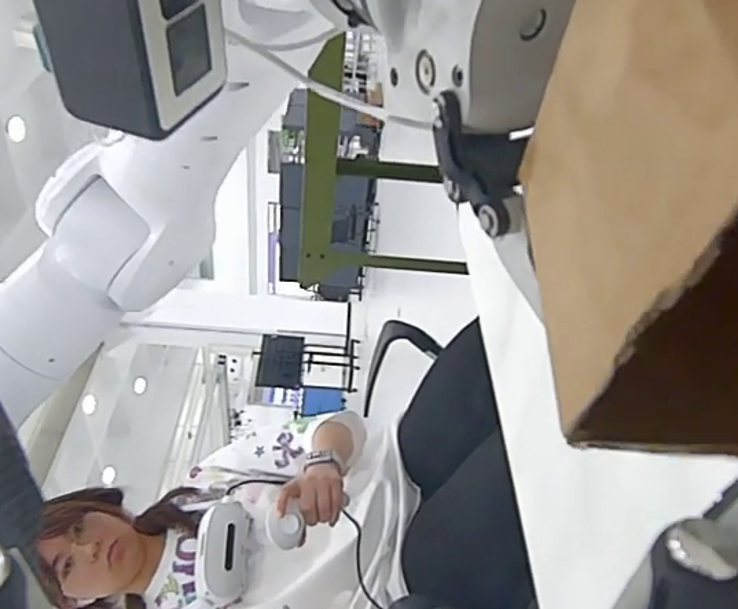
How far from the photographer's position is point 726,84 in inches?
3.38

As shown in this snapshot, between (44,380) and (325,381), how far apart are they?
17.176ft

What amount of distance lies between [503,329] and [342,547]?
0.568 meters

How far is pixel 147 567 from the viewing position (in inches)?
40.86

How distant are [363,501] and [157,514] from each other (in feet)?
1.190

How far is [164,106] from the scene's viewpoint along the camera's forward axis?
0.511 ft

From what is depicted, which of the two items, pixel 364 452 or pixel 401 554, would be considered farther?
pixel 364 452

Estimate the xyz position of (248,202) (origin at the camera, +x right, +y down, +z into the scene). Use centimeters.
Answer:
(-107.3, -93.0, 585.1)

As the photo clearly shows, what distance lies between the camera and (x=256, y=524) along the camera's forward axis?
100.5 cm

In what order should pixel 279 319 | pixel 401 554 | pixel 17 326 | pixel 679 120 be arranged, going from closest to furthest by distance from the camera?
1. pixel 679 120
2. pixel 17 326
3. pixel 401 554
4. pixel 279 319

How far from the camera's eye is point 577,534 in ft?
1.115

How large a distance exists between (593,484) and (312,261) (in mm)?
861

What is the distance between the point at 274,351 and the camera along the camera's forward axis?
5.773m

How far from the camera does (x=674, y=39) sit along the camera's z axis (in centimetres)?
9.9

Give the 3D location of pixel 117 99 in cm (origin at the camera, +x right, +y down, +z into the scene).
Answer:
(-5.9, -4.8, 15.4)

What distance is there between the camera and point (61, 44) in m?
0.151

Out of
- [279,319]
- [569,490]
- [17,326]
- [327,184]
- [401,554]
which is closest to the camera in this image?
[569,490]

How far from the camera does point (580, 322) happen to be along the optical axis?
11.7 cm

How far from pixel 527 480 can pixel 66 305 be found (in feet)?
1.210

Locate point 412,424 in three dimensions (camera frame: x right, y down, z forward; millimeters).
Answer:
(65, 172, 977)

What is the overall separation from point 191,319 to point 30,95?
2391 mm

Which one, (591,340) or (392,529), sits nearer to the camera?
(591,340)
